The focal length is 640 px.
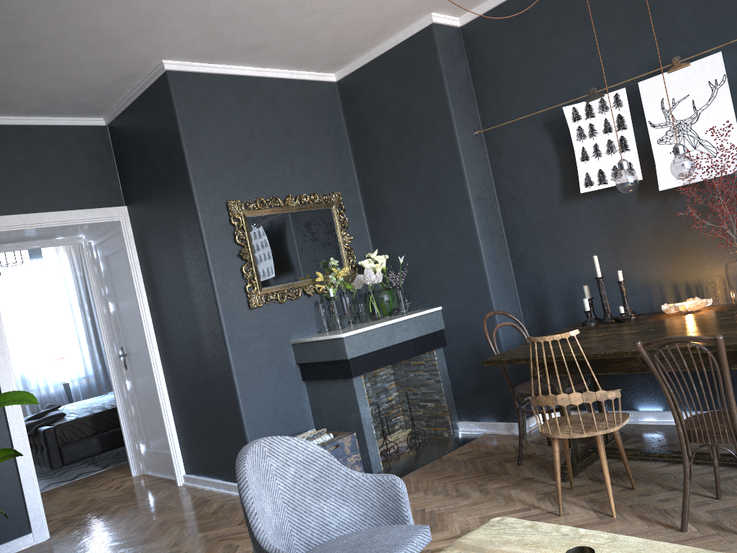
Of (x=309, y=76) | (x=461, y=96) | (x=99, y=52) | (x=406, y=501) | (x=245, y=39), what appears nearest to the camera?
(x=406, y=501)

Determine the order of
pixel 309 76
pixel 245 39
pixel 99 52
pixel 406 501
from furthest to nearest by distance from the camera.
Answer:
pixel 309 76 → pixel 245 39 → pixel 99 52 → pixel 406 501

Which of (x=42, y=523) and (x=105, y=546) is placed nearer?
(x=105, y=546)

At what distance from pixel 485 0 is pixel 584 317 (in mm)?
2288

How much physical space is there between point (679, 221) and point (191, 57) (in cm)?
329

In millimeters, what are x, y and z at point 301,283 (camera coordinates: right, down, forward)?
(-494, -25, 4736)

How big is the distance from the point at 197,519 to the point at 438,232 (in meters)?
2.59

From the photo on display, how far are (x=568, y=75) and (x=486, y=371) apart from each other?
2088 mm

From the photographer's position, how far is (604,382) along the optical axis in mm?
4287

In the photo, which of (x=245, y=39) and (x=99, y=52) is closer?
(x=99, y=52)

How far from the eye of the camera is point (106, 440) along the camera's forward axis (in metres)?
6.44

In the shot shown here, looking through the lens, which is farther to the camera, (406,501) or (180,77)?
(180,77)

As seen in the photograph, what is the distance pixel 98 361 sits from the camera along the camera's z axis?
9238 mm

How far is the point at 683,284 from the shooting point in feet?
12.5

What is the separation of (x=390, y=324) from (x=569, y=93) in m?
1.93

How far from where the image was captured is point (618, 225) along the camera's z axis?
4043 millimetres

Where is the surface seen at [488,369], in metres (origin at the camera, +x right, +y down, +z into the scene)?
(0.87, 0.60, 4.61)

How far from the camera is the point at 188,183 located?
431 cm

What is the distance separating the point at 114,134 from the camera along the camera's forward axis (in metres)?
5.05

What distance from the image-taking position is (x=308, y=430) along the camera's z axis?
4630 millimetres

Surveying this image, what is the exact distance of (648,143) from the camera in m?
3.83

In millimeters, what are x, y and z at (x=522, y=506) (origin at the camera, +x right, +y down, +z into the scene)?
(774, 1102, 3199)

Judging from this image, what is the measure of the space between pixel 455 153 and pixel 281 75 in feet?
4.94
